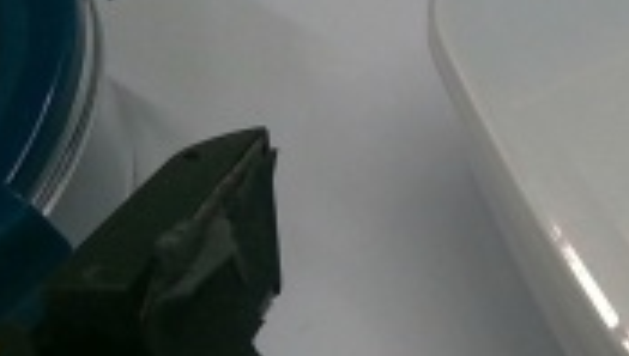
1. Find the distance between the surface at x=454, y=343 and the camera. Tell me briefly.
19.5 centimeters or so.
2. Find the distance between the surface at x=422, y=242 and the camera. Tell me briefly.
21.1 centimeters or so.
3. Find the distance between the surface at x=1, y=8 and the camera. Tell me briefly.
19.4 centimeters or so.
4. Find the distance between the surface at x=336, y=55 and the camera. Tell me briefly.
25.1 centimeters or so.
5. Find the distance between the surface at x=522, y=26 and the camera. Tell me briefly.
15.9 centimeters or so.
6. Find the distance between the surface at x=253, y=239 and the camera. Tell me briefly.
9.2 centimeters or so.
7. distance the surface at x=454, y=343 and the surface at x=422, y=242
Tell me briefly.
That's roughly 2.9 centimeters.
